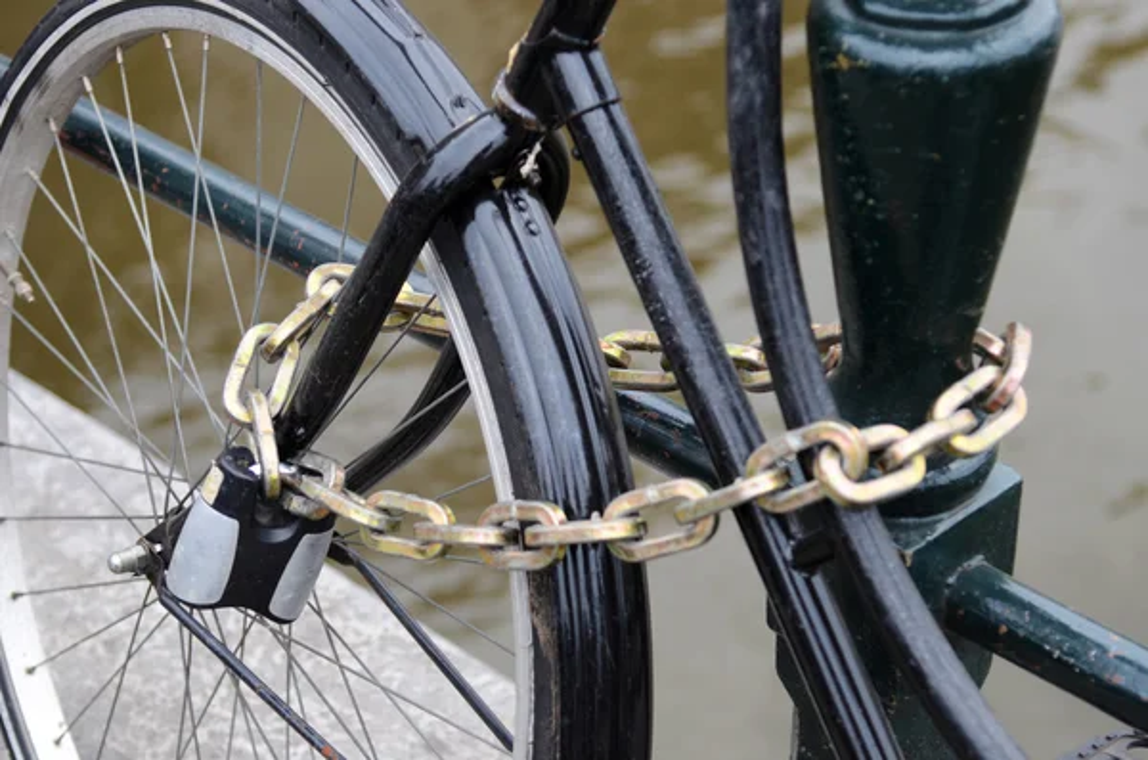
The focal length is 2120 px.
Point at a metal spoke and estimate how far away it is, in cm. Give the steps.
Location: (154, 274)
Edges: (88, 79), (165, 508)
Apparent span = √((165 - 88)² + (508 - 79)²) = 436 px
Physical span ≈ 28.3 cm
Depth = focal length · physical span / apparent span = 2120 · 28.3 / 436 = 137.6 cm
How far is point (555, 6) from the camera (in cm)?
99.5
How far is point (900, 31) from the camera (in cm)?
93.3
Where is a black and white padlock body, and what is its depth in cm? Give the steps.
Location: (247, 548)
Edges: (190, 512), (310, 592)
Apparent span = √((310 - 190)² + (592 - 512)²) = 144 px
Physical span ≈ 8.1 cm
Depth = focal length · physical span / apparent span = 2120 · 8.1 / 144 = 119.2 cm
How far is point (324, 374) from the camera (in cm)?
113.9
